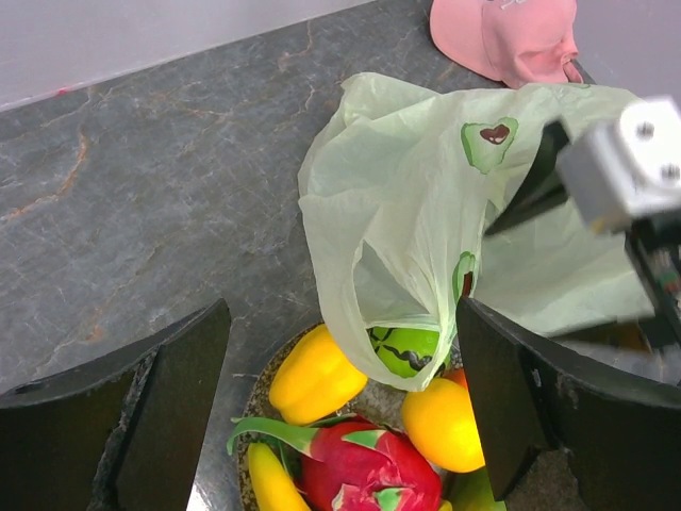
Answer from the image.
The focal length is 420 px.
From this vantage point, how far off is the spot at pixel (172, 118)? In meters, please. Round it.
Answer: Around 0.49 m.
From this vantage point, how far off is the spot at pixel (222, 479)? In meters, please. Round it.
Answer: Around 0.38 m.
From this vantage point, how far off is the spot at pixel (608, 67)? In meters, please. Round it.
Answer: Around 0.73 m.
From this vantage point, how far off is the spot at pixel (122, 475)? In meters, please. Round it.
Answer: Around 0.08 m.
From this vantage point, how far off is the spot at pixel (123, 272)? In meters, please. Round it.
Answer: Around 0.42 m.
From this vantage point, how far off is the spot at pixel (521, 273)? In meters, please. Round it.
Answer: Around 0.54 m.
